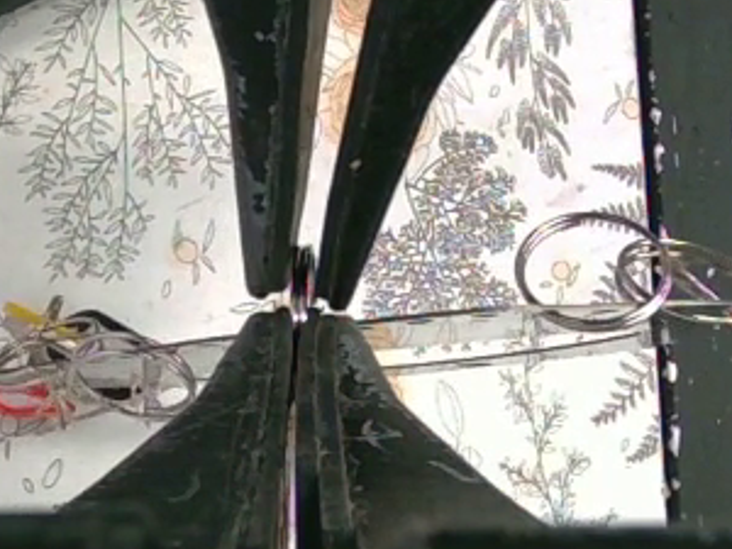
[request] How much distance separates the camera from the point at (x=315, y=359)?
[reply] 12.2 cm
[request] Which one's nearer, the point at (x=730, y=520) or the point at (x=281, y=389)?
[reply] the point at (x=281, y=389)
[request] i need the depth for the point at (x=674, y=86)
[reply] 42.0 cm
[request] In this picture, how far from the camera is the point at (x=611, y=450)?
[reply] 39.4 cm
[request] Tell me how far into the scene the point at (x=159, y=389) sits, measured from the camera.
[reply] 34.7 cm
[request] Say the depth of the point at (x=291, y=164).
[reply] 12.8 cm
